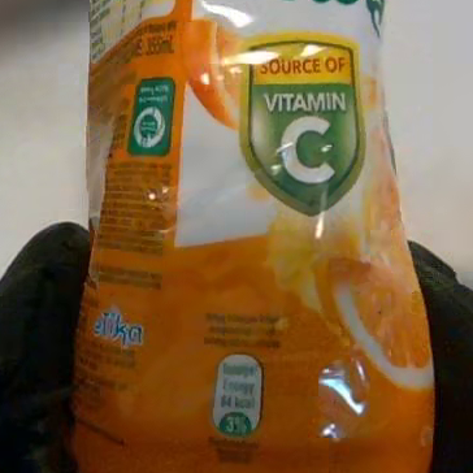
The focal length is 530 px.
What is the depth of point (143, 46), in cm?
6.9
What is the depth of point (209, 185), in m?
0.06
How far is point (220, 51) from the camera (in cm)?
6.6
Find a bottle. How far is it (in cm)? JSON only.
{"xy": [256, 378], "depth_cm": 6.0}
